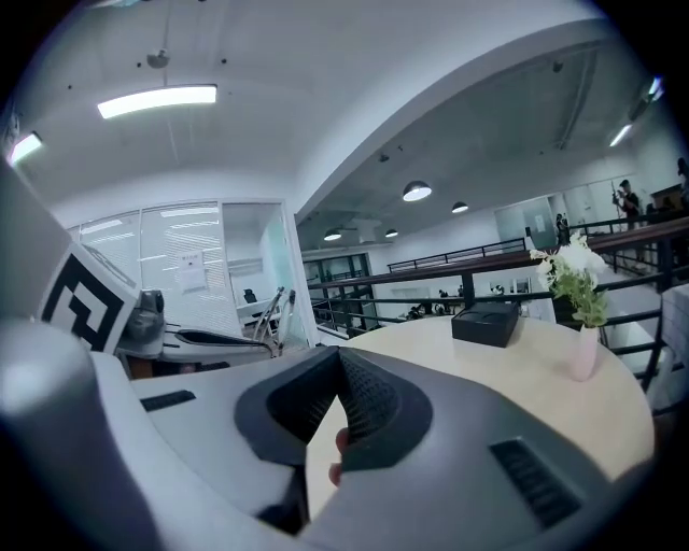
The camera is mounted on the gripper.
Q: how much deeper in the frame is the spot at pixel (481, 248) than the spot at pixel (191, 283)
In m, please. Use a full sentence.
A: Taking the spot at pixel (191, 283) as the reference, the spot at pixel (481, 248) is farther away by 2.85 metres.
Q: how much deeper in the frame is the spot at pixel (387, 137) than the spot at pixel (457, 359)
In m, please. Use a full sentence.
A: Taking the spot at pixel (457, 359) as the reference, the spot at pixel (387, 137) is farther away by 0.72 metres.
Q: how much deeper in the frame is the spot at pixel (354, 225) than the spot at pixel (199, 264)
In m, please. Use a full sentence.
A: Taking the spot at pixel (199, 264) as the reference, the spot at pixel (354, 225) is farther away by 3.59 metres.
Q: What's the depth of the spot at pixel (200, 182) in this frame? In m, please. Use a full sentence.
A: The range from the camera to the spot at pixel (200, 182) is 1.66 metres.
